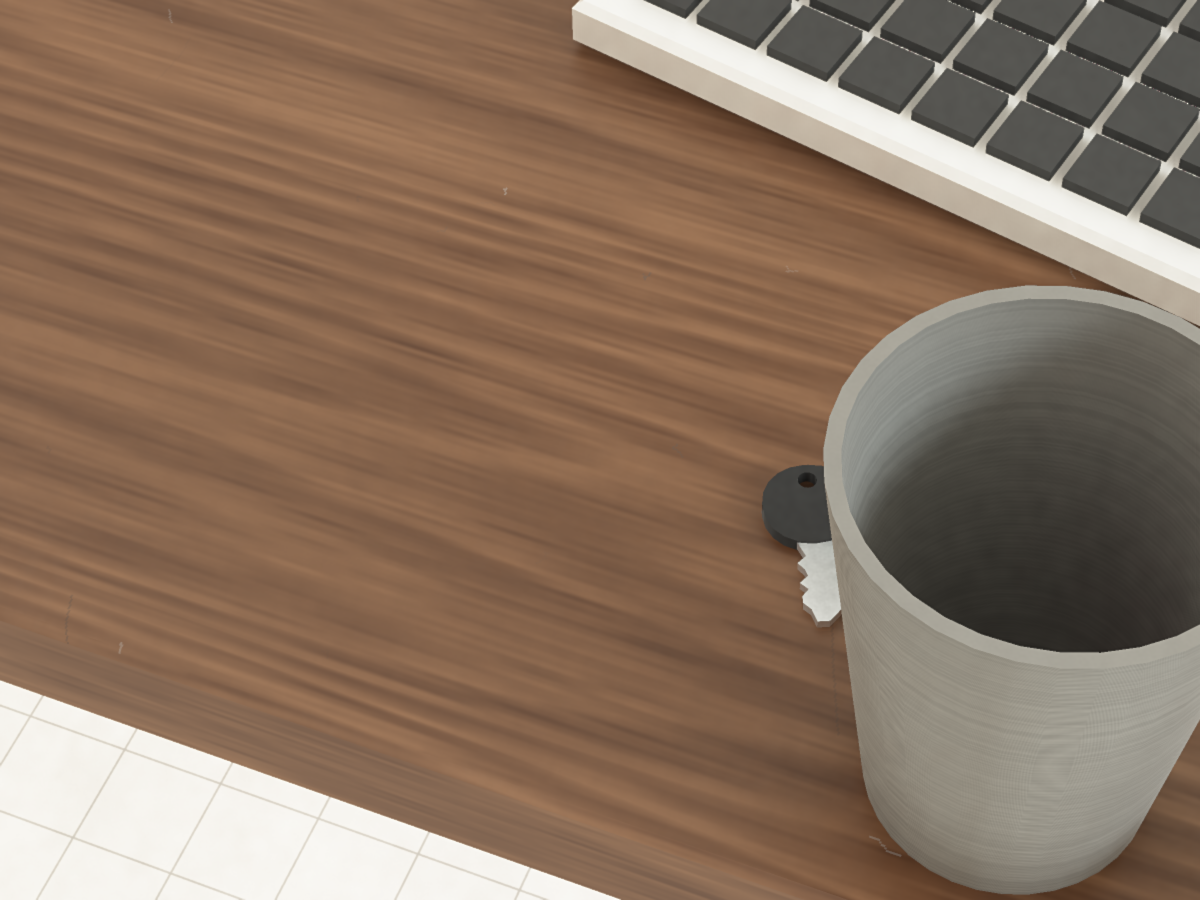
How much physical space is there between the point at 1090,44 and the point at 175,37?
21.6cm

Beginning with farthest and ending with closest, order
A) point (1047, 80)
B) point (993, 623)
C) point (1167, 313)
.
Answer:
point (1047, 80) → point (993, 623) → point (1167, 313)

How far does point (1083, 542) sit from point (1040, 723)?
0.076 m

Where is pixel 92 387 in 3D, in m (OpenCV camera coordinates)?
(-0.110, -0.014, 0.604)

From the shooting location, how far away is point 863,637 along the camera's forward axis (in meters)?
0.476

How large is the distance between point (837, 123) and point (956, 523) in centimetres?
13.7

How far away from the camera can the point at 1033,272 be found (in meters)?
0.619

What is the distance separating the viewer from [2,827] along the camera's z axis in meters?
1.491

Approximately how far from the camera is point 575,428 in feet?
1.951

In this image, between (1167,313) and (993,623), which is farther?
(993,623)

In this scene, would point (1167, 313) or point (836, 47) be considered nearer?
point (1167, 313)

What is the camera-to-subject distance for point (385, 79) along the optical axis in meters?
0.658

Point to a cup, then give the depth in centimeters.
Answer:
(1023, 540), 53.2 centimeters

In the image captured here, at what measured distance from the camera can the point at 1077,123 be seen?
62.6 cm

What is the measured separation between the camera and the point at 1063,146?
618 mm

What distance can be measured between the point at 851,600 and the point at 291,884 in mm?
1036

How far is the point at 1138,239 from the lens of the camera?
1.986 feet

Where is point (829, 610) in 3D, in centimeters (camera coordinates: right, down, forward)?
(4.6, 3.2, 56.2)
